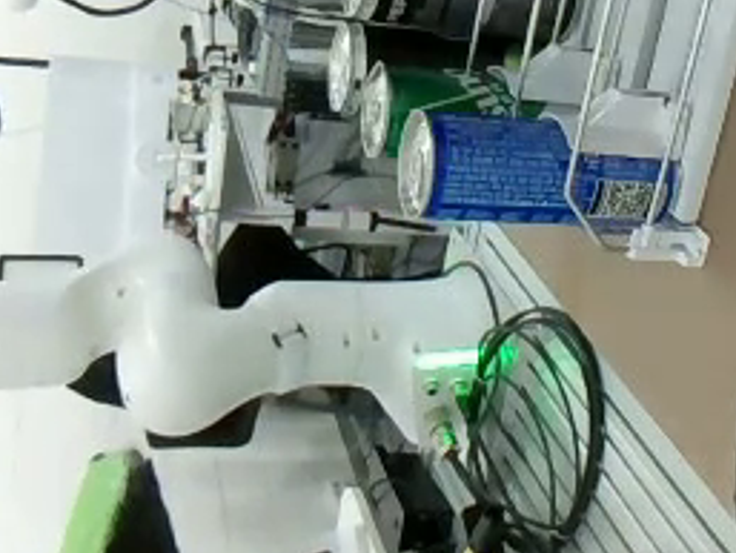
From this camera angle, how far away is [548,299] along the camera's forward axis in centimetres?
101.3

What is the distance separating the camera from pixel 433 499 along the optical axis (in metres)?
1.249

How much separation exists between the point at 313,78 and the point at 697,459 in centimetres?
257.5

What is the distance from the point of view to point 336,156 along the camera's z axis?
12.425 feet

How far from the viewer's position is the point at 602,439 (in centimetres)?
89.1

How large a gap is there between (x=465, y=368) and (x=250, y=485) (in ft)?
9.276

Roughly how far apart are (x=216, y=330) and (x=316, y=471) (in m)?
2.987

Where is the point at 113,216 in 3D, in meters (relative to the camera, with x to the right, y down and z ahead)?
(-0.686, -0.150, 2.742)

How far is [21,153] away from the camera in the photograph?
3897 mm

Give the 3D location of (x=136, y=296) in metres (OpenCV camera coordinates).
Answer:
(-0.234, 0.023, 1.033)

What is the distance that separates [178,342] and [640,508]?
44.8 cm

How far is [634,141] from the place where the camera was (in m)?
0.496

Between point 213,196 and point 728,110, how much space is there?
2395 mm

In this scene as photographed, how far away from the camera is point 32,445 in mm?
3704

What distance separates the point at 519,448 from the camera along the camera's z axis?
1.054 m

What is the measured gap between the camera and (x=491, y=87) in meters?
0.558

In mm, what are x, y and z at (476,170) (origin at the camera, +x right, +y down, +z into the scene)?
(50, -48, 475)
